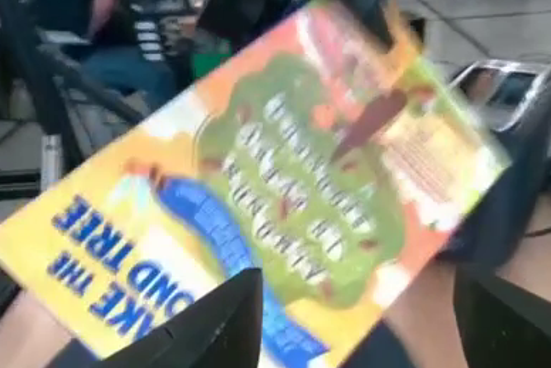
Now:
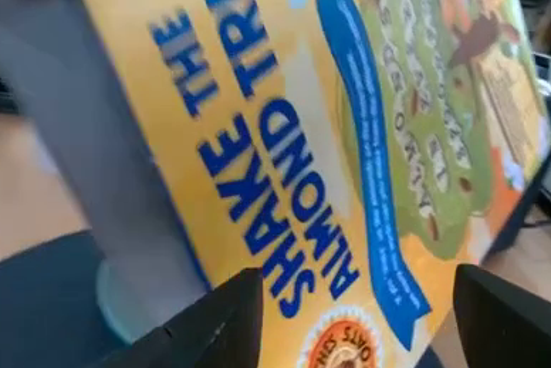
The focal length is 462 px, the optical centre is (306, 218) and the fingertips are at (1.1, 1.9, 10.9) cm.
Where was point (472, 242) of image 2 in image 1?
[378, 288]
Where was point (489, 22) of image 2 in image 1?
[388, 98]
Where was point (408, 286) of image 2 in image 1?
[299, 337]
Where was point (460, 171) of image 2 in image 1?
[359, 235]
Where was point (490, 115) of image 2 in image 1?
[398, 176]
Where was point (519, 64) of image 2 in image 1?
[436, 117]
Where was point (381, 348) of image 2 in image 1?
out of view
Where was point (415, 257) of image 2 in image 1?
[306, 315]
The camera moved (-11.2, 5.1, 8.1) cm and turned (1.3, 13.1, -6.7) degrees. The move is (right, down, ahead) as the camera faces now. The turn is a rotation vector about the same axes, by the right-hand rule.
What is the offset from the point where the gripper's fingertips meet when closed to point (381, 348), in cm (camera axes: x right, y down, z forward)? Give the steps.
In image 1: out of view, so can't triangulate
Depth ≈ 17.8 cm
Right of the camera = (x - centre x) * depth / focal length = (381 - 306) * 17.8 / 462 = 2.9 cm
Down from the camera = (y - centre y) * depth / focal length = (348 - 218) * 17.8 / 462 = 5.0 cm
Offset = (right, down, depth) - fingertips = (2.9, 5.0, 17.8) - (1.1, 1.9, 10.9) = (1.8, 3.1, 6.9) cm
Between the fingers? no
